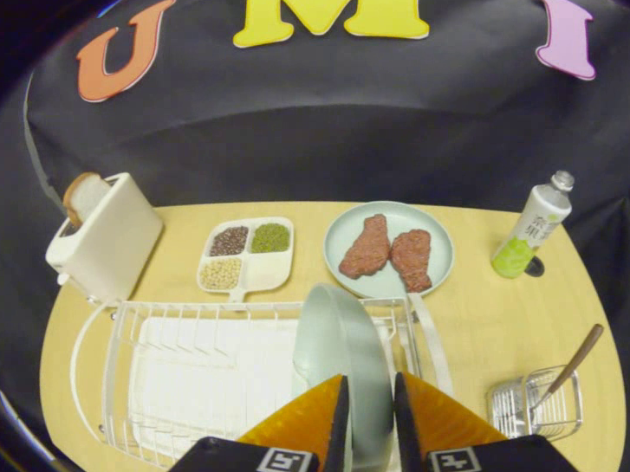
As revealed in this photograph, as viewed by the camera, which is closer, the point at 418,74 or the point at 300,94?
the point at 418,74

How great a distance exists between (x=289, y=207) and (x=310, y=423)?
0.538m

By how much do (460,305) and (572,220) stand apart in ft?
1.856

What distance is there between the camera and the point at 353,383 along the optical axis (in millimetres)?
111

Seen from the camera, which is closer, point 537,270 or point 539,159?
point 537,270

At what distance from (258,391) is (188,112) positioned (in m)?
0.585

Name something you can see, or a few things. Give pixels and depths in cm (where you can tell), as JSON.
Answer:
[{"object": "green-and-white bottle", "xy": [534, 226], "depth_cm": 29.8}, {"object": "white wire dish rack", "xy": [113, 356]}, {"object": "small wire basket", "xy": [514, 408]}, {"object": "round plate", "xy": [440, 248], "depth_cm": 44.0}, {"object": "spoon", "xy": [577, 356], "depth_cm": 15.5}, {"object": "white toaster", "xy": [105, 235]}]

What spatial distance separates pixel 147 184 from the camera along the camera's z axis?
63.5 cm

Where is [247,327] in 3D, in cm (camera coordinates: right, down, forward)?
(-10.2, 14.5, 37.2)

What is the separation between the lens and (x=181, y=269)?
47.8cm

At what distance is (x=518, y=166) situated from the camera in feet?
1.595

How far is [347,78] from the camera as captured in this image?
426 mm

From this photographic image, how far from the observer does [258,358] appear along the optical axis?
0.337 m

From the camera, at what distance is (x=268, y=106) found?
19.01 inches

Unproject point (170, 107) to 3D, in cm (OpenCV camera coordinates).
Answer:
(-32.4, -31.7, 46.7)

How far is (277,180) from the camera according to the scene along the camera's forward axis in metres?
0.624

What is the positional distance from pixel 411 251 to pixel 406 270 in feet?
0.138

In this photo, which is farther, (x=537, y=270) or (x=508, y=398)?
(x=537, y=270)
